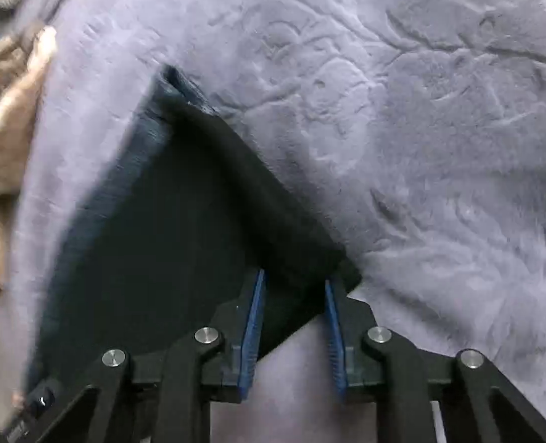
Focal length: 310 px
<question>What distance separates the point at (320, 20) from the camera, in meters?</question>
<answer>About 0.12 m.</answer>
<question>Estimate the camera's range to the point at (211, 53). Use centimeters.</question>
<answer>About 16 cm.</answer>
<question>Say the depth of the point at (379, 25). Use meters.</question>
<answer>About 0.11 m.</answer>
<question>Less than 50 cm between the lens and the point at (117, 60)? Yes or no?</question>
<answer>Yes.</answer>
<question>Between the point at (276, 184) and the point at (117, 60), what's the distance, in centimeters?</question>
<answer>About 19 cm.</answer>
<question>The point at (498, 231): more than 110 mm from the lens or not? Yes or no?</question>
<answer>No.</answer>
